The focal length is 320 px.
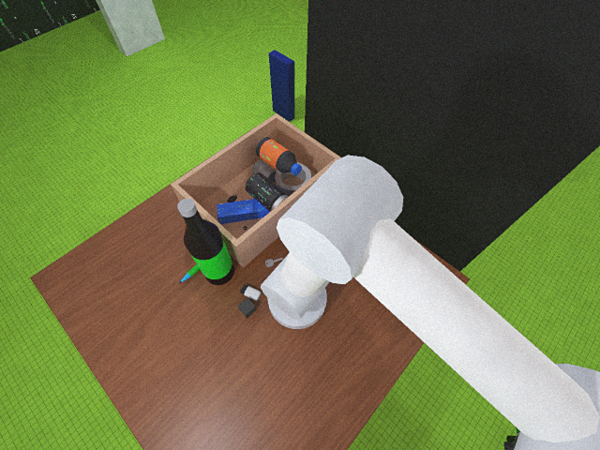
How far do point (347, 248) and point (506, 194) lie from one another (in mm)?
784

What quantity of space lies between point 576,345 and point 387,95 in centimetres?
142.4

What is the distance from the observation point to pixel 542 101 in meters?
0.701

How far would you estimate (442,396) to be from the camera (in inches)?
52.28

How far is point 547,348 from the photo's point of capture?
143.1 centimetres

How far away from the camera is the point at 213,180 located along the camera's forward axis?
92.7cm

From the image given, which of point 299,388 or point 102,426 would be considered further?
point 102,426

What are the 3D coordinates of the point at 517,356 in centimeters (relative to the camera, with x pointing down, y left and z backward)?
(13.8, -22.8, -33.8)

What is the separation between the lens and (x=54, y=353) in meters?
1.395

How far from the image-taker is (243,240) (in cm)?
74.7

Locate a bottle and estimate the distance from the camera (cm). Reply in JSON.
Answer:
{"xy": [277, 156], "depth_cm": 86.4}

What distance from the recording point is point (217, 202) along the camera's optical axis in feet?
3.101

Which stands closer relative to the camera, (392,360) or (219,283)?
(392,360)

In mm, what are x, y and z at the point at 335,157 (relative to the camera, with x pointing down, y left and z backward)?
(-184, -97, -884)

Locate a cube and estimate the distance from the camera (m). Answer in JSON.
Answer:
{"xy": [247, 307], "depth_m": 0.756}

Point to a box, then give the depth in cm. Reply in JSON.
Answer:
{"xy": [240, 211], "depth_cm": 88.6}

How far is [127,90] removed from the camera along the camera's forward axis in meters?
2.320

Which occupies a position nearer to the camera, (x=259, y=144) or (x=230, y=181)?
(x=259, y=144)

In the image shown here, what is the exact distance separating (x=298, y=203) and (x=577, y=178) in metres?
2.312

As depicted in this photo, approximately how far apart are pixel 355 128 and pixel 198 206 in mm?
657
